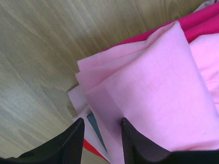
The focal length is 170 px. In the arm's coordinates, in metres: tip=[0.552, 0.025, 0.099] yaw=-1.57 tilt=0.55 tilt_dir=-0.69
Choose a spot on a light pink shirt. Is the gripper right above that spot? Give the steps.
Light pink shirt: at (156, 89)
Where the gripper would land: (101, 119)
Error right in the picture ≈ 0.045 m
Error up in the picture ≈ 0.026 m
Picture right, in the arm's axes = (cos(yaw), sin(yaw)) = (cos(-1.57), sin(-1.57)) = (0.001, -1.000)
Picture up, in the arm's axes = (-sin(yaw), cos(yaw)) = (1.000, 0.001)
Move = error right · picture right + error up · picture up = 0.045 · (0.001, -1.000) + 0.026 · (1.000, 0.001) = (0.026, -0.045) m
Target = tip + move = (0.552, 0.025) + (0.026, -0.045) = (0.578, -0.020) m
Length of the move = √(0.026² + (-0.045)²) = 0.052 m
Lined up (within 0.02 m)? 0.052 ≥ 0.02, so no
